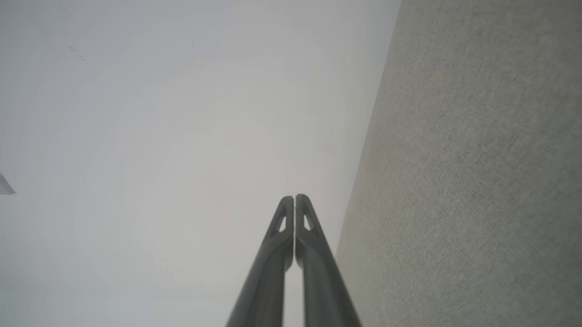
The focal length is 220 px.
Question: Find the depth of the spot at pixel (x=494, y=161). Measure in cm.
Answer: About 14.4 cm

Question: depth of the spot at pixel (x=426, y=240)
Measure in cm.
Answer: About 21.1 cm

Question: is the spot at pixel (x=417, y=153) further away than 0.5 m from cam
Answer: No

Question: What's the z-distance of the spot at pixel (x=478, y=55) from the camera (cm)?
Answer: About 16.0 cm

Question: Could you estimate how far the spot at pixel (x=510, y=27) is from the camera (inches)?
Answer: About 5.3 in

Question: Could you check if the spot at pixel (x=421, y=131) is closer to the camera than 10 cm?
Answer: No

